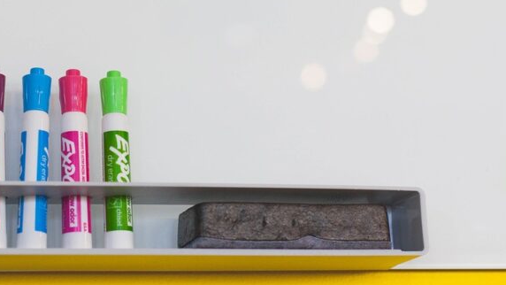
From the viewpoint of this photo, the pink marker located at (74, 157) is 40.4 in away.
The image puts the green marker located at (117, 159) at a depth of 40.4 in.
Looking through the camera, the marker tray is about 42.0 in away.
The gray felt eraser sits 39.8 in from the camera.
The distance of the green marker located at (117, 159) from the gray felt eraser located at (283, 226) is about 4.7 in.
